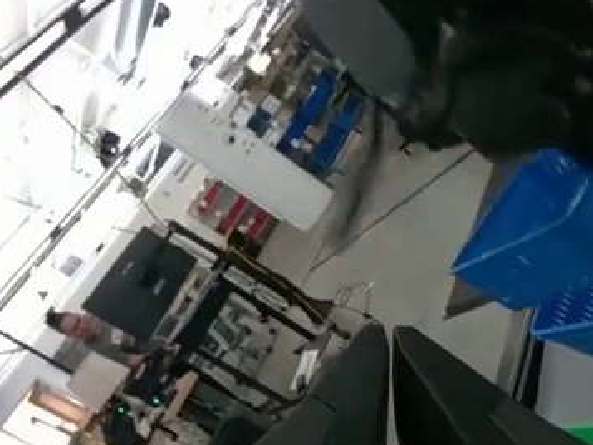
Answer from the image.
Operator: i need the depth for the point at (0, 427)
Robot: Somewhere near 12.6 feet.
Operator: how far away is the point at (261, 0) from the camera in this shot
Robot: Around 16.3 feet.
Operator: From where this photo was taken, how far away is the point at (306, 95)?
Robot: Estimated at 16.2 feet.
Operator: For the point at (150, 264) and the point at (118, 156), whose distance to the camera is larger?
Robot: The point at (118, 156).
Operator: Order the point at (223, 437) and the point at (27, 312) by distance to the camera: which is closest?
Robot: Pretty sure it's the point at (223, 437).
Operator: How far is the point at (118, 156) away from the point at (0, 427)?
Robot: Approximately 7.2 feet.
